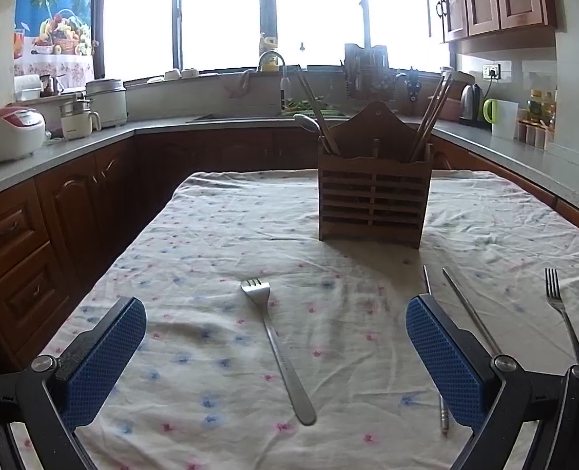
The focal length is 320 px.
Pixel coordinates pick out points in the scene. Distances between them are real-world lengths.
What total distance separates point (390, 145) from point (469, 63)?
1.897 meters

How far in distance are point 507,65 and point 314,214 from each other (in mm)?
1595

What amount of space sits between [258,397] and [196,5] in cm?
238.7

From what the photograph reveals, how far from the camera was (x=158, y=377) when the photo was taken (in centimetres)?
21.8

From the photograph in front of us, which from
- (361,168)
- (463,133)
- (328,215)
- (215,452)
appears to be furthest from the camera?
(463,133)

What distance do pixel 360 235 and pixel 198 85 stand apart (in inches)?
70.89

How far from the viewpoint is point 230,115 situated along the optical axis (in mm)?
1854

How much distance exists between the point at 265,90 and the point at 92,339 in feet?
6.340

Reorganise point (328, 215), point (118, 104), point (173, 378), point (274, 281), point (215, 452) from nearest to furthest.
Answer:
1. point (215, 452)
2. point (173, 378)
3. point (274, 281)
4. point (328, 215)
5. point (118, 104)

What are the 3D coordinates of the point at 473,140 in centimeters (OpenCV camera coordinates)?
(65.2, -31.3, 94.3)

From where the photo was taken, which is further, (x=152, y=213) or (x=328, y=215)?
(x=152, y=213)

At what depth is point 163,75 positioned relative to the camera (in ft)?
6.344

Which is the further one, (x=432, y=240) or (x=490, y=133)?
(x=490, y=133)

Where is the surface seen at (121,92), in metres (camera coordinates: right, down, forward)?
(-1.011, -0.842, 1.574)

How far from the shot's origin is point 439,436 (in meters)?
0.167

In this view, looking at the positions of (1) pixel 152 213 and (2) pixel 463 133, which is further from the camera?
(1) pixel 152 213

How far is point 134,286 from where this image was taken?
326mm

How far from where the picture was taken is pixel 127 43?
1.828 meters

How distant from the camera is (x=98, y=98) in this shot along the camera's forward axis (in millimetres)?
1472

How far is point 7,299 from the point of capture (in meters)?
0.656

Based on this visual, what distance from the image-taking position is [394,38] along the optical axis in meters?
1.784

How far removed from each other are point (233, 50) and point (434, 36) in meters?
1.345

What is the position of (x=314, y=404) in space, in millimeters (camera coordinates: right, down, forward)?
(19, 122, 204)
